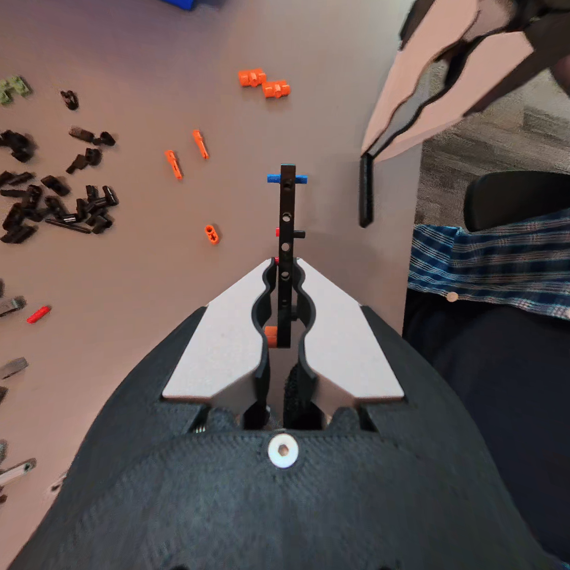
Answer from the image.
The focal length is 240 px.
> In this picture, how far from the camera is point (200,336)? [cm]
Seen from the camera, point (200,336) lies at a depth of 8.1 centimeters.
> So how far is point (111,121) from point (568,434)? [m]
The estimated distance from point (568,434) to point (111,121) is 0.407 meters.
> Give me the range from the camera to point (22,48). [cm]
From the lens, point (22,48) is about 20.3 centimeters away.
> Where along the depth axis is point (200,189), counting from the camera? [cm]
The camera sees point (200,189) at a depth of 21.3 centimeters.
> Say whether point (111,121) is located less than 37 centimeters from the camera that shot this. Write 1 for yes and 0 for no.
1
